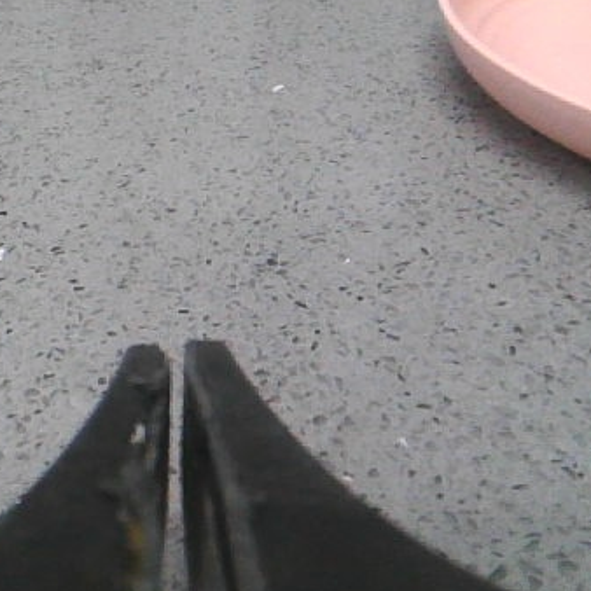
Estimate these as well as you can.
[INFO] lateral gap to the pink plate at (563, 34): 15 cm right
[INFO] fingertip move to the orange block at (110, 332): not visible
